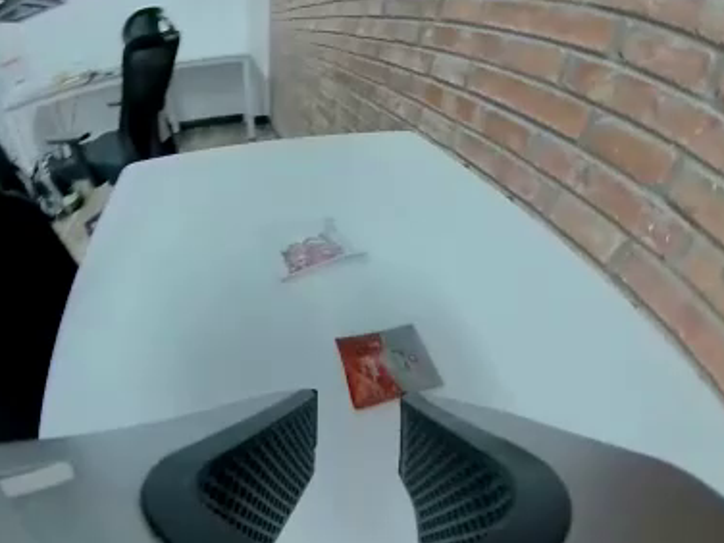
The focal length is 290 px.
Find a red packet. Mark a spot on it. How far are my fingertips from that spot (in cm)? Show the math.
Where the fingertips would meet: pixel (344, 397), depth: about 10.7 cm
Red packet: pixel (370, 386), depth: about 19.6 cm
Forward = object depth - fingertip depth = 19.6 - 10.7 = 8.9 cm
Right of the fingertips: about 1.3 cm
Down from the fingertips: about 3.6 cm
Total distance = sqrt(forward^2 + right^2 + down^2) = sqrt(8.9^2 + 1.3^2 + 3.6^2) = 9.7 cm
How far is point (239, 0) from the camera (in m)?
1.85
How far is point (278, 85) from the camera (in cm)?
195.9
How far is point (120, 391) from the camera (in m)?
0.17
